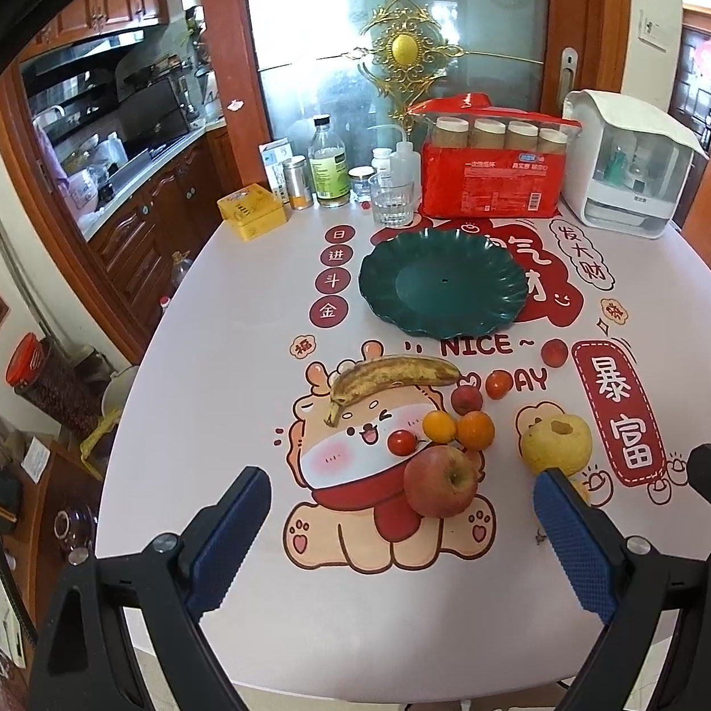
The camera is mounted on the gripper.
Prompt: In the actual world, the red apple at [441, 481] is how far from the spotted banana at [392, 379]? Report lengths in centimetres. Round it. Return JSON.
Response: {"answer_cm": 13}

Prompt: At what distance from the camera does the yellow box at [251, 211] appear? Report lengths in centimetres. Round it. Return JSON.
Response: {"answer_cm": 59}

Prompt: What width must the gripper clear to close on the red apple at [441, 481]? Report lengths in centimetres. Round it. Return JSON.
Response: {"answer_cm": 7}

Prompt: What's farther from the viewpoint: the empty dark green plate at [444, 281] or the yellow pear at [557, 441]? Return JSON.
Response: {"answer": "empty dark green plate"}

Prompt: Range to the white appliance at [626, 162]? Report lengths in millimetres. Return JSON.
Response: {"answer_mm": 475}

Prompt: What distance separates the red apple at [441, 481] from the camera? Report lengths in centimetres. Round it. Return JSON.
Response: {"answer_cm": 28}

